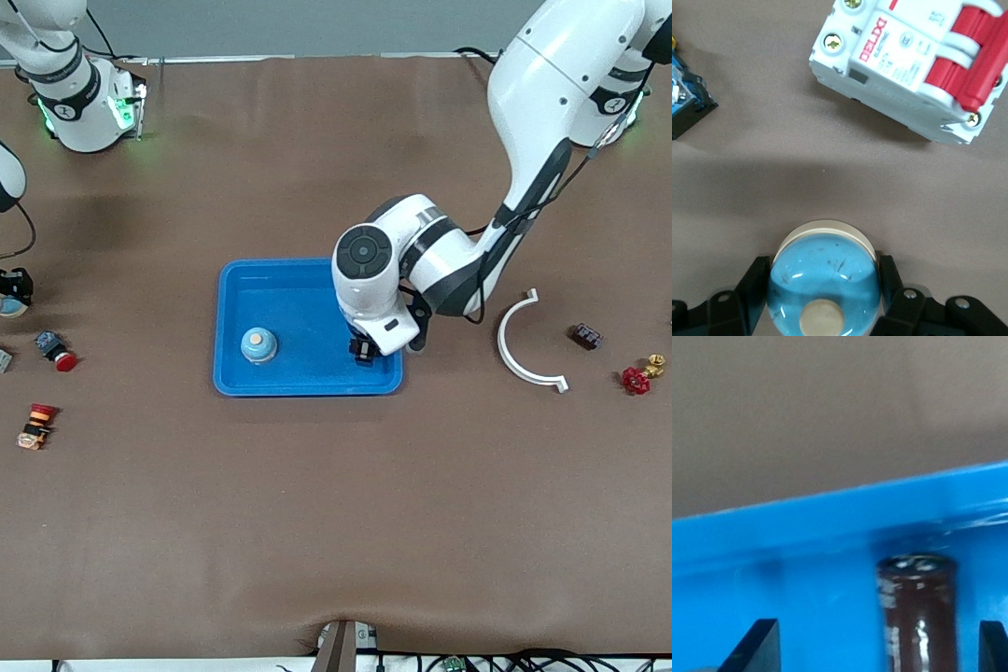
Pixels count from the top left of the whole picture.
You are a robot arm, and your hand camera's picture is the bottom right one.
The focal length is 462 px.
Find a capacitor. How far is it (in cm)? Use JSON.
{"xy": [919, 648], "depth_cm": 15.1}
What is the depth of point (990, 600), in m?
0.174
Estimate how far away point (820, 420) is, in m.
0.176
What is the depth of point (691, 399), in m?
0.179
